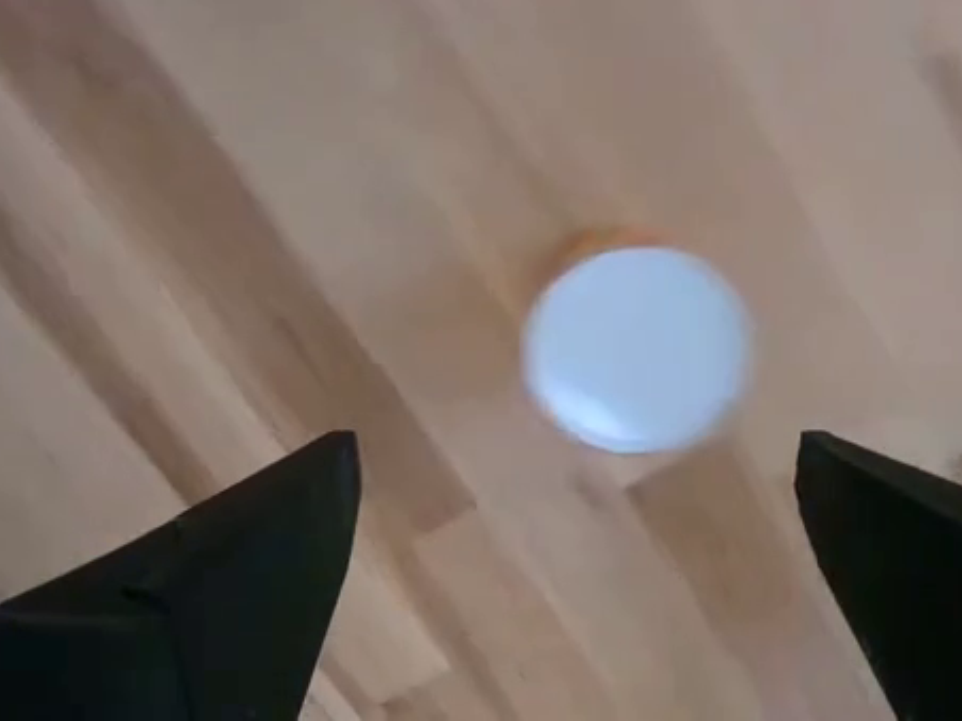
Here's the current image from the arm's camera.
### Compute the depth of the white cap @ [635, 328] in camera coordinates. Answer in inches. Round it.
6 inches

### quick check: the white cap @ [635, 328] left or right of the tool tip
right

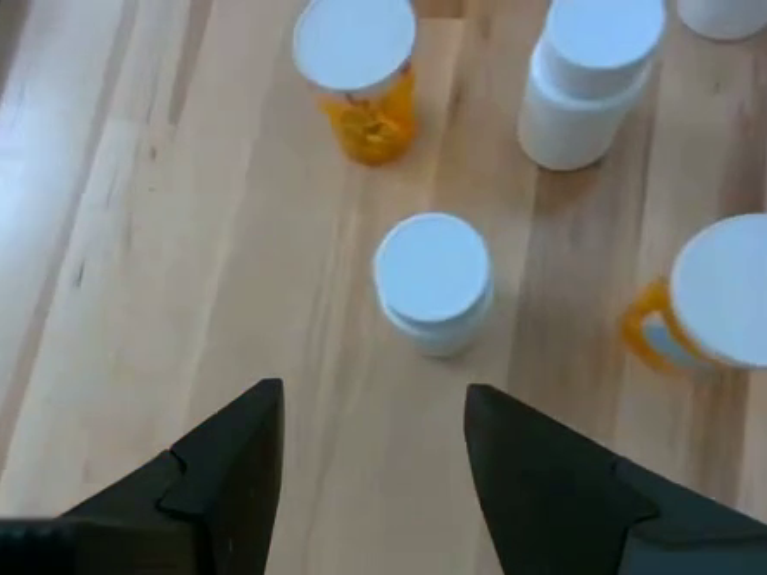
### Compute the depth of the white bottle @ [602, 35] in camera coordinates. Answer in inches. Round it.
7 inches

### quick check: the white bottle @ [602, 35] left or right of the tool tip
right

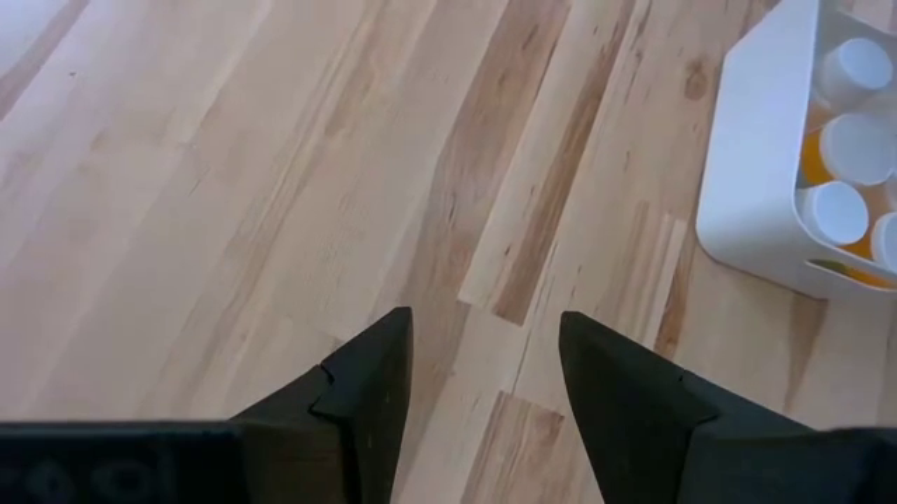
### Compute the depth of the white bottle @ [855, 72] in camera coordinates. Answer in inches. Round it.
11 inches

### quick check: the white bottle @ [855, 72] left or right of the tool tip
right

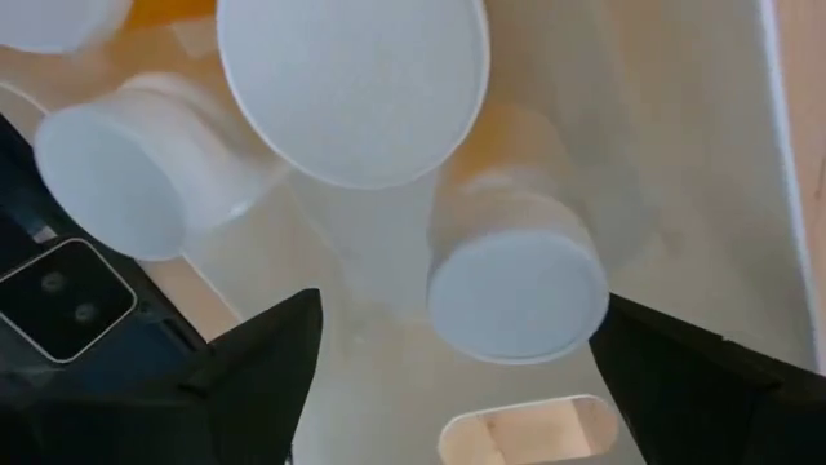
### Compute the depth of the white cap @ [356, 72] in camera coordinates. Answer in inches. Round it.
3 inches

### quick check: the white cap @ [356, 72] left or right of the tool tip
left

